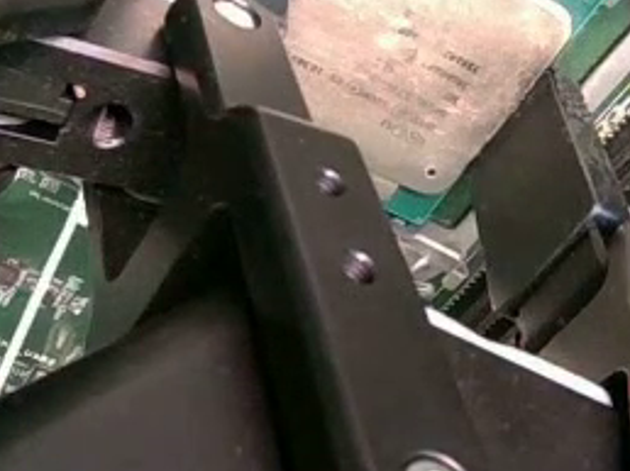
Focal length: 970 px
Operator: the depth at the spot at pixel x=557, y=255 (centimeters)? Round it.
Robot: Roughly 13 cm.
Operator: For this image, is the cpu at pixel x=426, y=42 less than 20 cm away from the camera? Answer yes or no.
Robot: Yes.
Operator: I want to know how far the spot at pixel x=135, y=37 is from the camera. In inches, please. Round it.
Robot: Roughly 5 in.
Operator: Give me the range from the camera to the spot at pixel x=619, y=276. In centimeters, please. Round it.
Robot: Roughly 12 cm.
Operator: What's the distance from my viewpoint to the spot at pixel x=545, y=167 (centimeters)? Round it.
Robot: Roughly 14 cm.
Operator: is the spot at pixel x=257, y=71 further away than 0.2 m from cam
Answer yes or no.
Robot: No.
